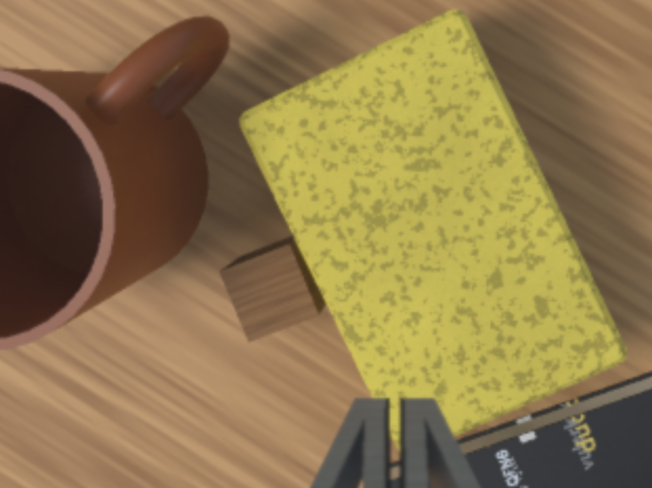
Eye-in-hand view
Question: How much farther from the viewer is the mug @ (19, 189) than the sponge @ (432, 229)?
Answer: 56 millimetres

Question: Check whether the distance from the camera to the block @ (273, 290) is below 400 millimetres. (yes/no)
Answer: yes

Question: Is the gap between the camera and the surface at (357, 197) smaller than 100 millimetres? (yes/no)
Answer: no

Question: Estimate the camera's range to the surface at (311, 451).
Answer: 306 millimetres

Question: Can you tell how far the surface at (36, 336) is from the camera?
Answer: 226 millimetres

